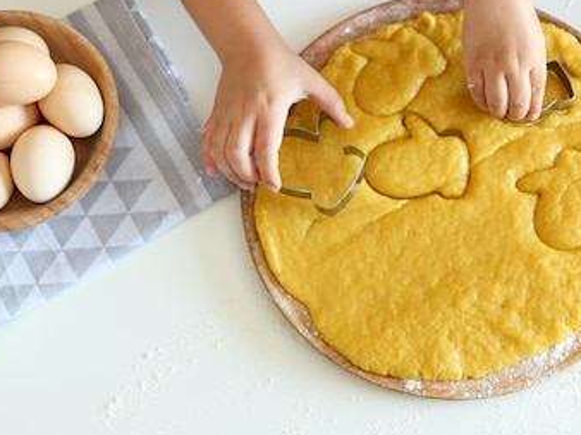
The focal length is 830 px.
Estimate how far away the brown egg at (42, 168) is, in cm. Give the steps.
Edges: (42, 124), (42, 203)
True span ≈ 7.4 cm
Apparent span = 203 − 124 = 79 px
Depth = focal length × true span / apparent span = 830 × 7.4 / 79 = 77.7 cm
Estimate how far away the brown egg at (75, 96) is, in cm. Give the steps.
Edges: (40, 100), (99, 128)
True span ≈ 6.3 cm
Apparent span = √((99 − 40)² + (128 − 100)²) = 65 px
Depth = focal length × true span / apparent span = 830 × 6.3 / 65 = 80.4 cm
